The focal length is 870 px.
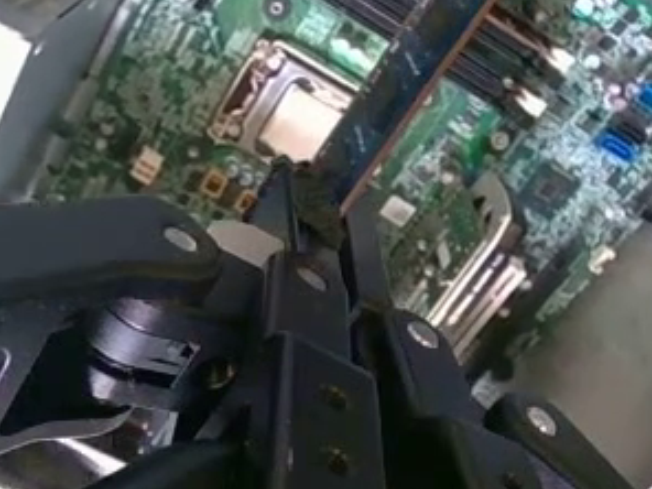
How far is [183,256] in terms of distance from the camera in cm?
10.6

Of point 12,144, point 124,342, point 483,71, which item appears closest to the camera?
point 124,342

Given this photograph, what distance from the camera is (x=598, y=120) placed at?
1.270 ft

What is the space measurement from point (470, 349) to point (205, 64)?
18.9 centimetres

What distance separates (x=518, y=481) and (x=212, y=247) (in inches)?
1.86

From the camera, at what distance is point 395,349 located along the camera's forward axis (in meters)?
0.117

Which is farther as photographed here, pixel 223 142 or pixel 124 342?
pixel 223 142

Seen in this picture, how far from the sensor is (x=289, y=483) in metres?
0.075

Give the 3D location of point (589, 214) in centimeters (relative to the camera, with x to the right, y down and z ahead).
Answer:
(12.1, -1.4, 40.8)

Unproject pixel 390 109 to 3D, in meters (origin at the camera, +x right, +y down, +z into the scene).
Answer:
(0.011, -0.024, 0.156)

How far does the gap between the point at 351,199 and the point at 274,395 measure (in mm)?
72

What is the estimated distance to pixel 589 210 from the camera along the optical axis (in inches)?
16.05

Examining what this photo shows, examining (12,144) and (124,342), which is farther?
(12,144)

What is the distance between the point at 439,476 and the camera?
0.093m

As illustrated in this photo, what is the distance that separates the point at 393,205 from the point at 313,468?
33.3 cm

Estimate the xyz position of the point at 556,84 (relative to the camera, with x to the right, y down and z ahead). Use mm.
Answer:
(94, -65, 362)

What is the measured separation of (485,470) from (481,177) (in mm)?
296

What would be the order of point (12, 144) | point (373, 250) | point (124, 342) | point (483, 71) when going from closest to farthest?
point (124, 342)
point (373, 250)
point (12, 144)
point (483, 71)

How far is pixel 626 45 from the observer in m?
0.373

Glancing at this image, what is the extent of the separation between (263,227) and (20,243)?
0.060 meters

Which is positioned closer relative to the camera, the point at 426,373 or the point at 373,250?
the point at 426,373

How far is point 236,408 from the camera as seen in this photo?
9.7 cm

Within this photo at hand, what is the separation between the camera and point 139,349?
0.106m
